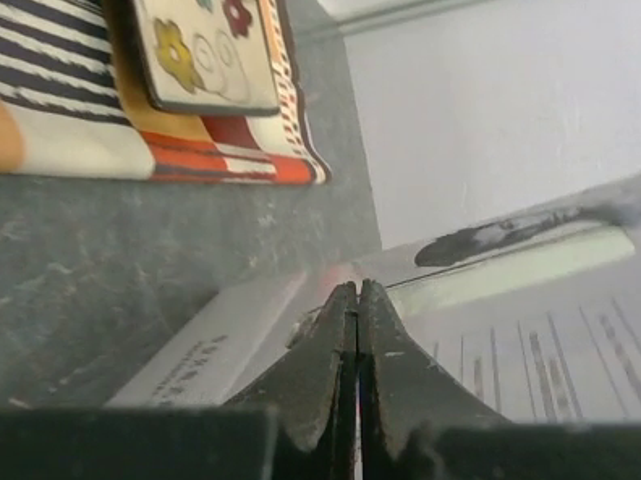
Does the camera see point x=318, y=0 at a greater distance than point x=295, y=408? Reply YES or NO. YES
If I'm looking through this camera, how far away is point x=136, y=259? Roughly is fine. about 323 mm
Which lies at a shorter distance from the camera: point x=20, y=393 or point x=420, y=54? point x=20, y=393
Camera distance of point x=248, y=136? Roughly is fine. about 487 mm
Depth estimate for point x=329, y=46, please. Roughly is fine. about 869 mm
